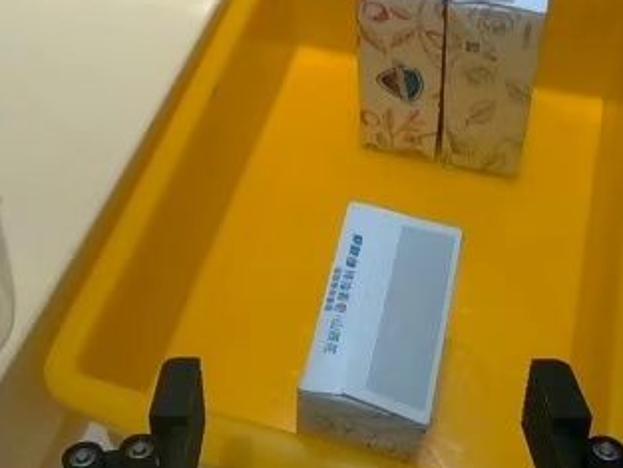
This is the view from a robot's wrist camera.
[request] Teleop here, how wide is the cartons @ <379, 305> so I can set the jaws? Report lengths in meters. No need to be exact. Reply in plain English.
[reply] The cartons @ <379, 305> is approximately 0.03m in width.
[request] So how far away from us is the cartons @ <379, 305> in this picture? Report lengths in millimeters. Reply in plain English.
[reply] The range from the camera to the cartons @ <379, 305> is 212mm.
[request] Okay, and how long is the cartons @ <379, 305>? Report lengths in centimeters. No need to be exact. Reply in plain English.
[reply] Physically, the cartons @ <379, 305> is about 6cm in length.
